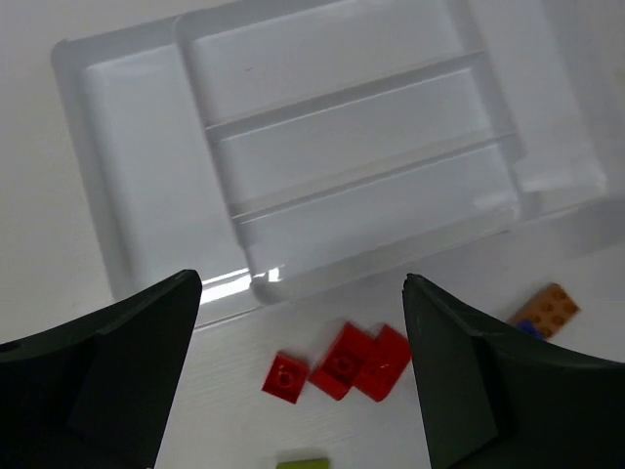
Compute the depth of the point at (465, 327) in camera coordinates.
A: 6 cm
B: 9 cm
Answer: B
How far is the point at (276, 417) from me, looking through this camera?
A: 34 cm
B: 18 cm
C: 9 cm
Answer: A
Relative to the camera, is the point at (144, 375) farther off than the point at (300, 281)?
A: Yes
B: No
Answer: B
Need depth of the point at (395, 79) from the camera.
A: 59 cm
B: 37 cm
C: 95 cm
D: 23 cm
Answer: B
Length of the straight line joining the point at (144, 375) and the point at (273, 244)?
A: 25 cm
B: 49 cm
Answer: A
